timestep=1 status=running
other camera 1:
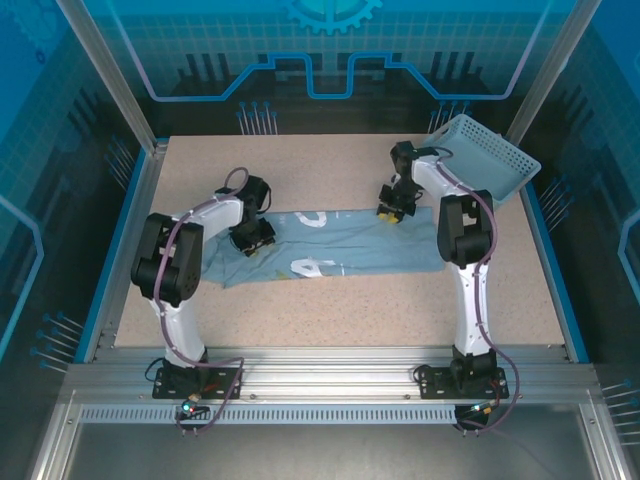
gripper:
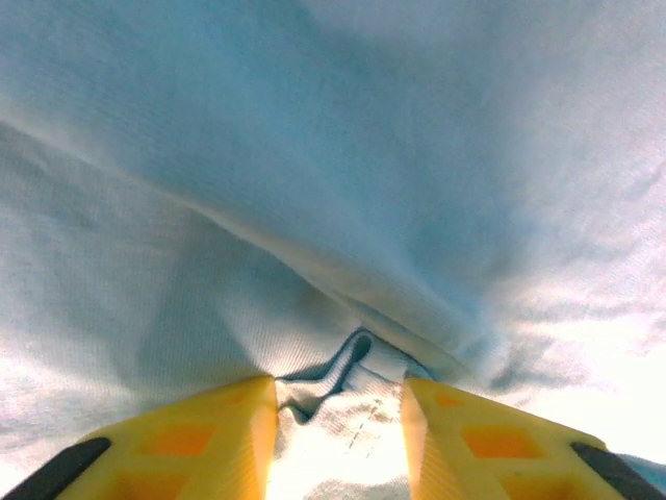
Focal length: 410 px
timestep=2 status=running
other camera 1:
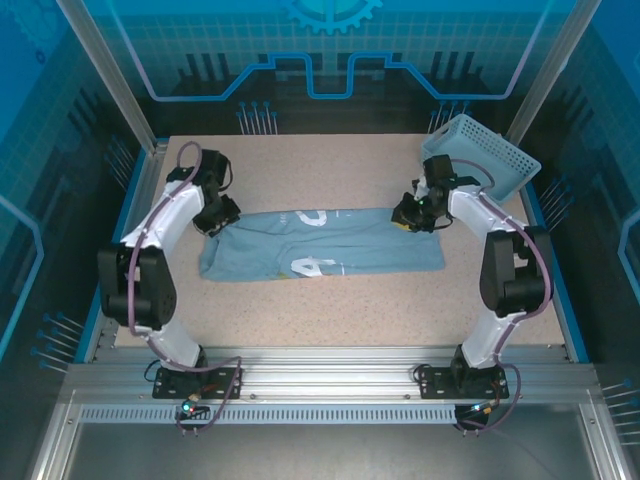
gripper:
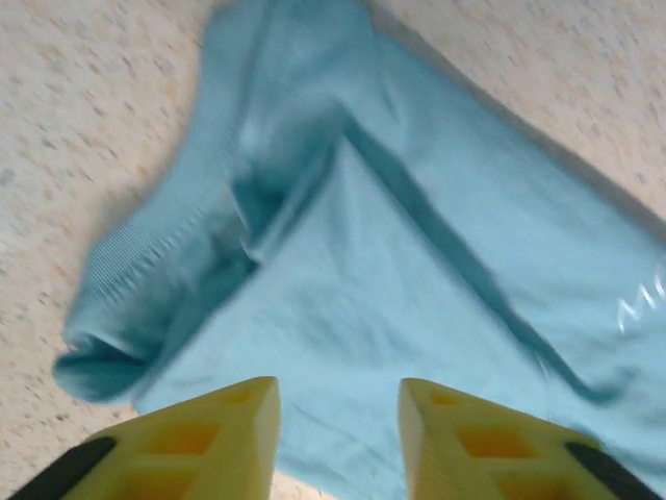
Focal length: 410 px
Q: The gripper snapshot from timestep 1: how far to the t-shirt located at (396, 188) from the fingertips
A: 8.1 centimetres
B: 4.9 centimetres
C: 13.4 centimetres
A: B
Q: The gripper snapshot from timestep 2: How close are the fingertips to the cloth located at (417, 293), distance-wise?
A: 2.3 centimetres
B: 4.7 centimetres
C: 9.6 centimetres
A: C
